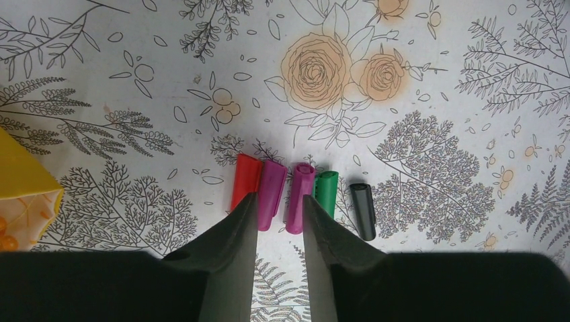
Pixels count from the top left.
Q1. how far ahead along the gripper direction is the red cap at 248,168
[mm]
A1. Along where the gripper points, the separation between its tips and the red cap at 248,168 is 13mm.

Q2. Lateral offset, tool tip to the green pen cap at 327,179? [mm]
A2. I need to move sideways to line up with the green pen cap at 327,179, and the move is 26mm right.

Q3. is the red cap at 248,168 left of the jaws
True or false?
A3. True.

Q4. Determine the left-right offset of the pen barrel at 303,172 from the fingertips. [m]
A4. The horizontal offset in the image from the tool tip to the pen barrel at 303,172 is 0.012m right.

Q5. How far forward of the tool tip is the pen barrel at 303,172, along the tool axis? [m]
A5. Ignoring sideways offset, the pen barrel at 303,172 is ahead of the fingertips along the gripper's pointing direction by 0.020m.

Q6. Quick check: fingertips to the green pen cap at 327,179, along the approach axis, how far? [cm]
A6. The forward distance from the fingertips along the approach axis to the green pen cap at 327,179 is 1.8cm.

